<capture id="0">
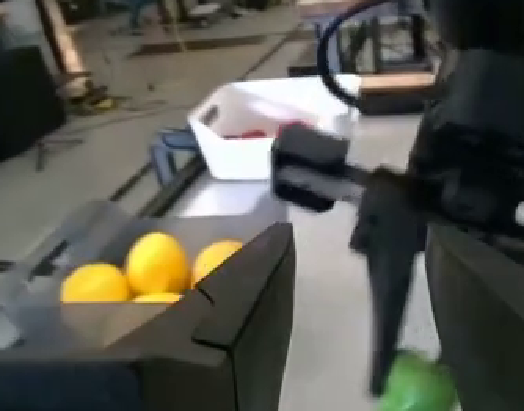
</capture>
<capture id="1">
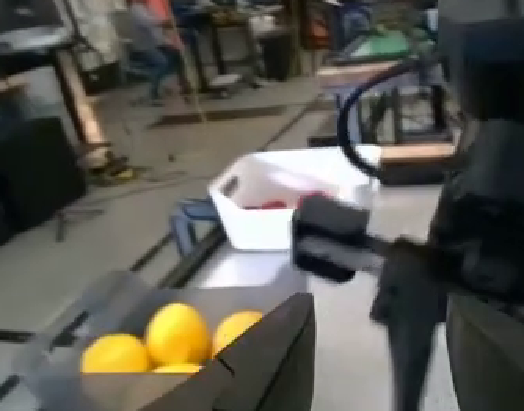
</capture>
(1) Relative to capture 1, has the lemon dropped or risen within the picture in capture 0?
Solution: risen
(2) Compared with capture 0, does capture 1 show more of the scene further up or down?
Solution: up
